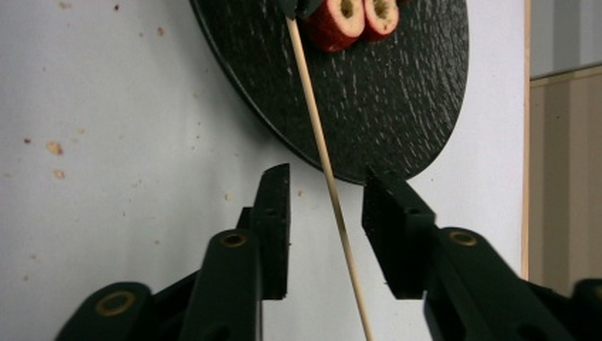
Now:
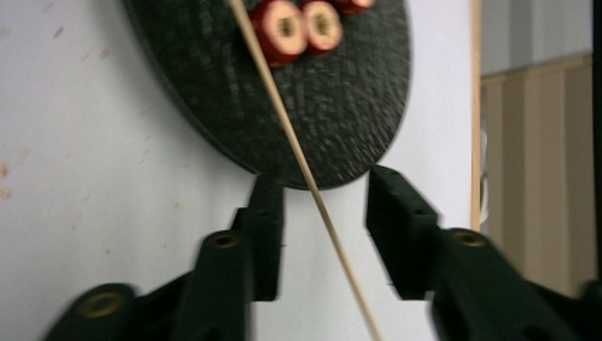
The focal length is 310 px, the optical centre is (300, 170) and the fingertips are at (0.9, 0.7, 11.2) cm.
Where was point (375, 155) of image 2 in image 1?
[431, 152]
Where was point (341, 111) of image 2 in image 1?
[394, 103]
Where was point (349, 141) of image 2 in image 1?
[404, 135]
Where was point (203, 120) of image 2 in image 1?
[260, 103]
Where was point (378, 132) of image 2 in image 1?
[433, 128]
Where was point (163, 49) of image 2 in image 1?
[222, 24]
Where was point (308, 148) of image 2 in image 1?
[362, 141]
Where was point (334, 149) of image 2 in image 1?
[388, 143]
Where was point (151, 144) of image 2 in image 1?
[203, 129]
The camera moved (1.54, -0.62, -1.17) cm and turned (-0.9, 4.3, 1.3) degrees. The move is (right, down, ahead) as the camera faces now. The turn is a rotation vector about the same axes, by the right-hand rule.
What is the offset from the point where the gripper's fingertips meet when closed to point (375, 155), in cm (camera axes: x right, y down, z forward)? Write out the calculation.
Match in image 1: (431, 152)
Lens distortion: small
With the camera's turn undone = (431, 152) rotated by (0.9, -4.3, -1.3) degrees = (404, 145)
Disparity in x = 404 - 375 = 29 px
Pixels from centre = 404 - 300 = 104 px
Depth = (focal length · move right - pixels from centre · move ahead) / disparity = (310 · 1.54 - 104 · (-1.17)) / 29 = (477.4 - (-121.68)) / 29 = 599.08 / 29 = 20.7 cm
Right of the camera = (x - centre x) · depth / focal length = (375 - 300) · 20.7 / 310 = 5.0 cm
Down from the camera = (y - centre y) · depth / focal length = (155 - 170) · 20.7 / 310 = -1.0 cm
Offset = (right, down, depth) - fingertips = (5.0, -1.0, 20.7) - (0.9, 0.7, 11.2) = (4.1, -1.7, 9.5) cm
Between the fingers? no
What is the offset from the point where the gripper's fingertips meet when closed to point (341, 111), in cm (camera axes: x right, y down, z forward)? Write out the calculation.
Match in image 1: (394, 103)
Lens distortion: small
With the camera's turn undone = (394, 103) rotated by (0.9, -4.3, -1.3) degrees = (368, 97)
Disparity in x = 368 - 341 = 27 px
Pixels from centre = 368 - 300 = 68 px
Depth = (focal length · move right - pixels from centre · move ahead) / disparity = (310 · 1.54 - 68 · (-1.17)) / 27 = (477.4 - (-79.56)) / 27 = 556.96 / 27 = 20.6 cm
Right of the camera = (x - centre x) · depth / focal length = (341 - 300) · 20.6 / 310 = 2.7 cm
Down from the camera = (y - centre y) · depth / focal length = (111 - 170) · 20.6 / 310 = -3.9 cm
Offset = (right, down, depth) - fingertips = (2.7, -3.9, 20.6) - (0.9, 0.7, 11.2) = (1.8, -4.6, 9.4) cm
Between the fingers? no
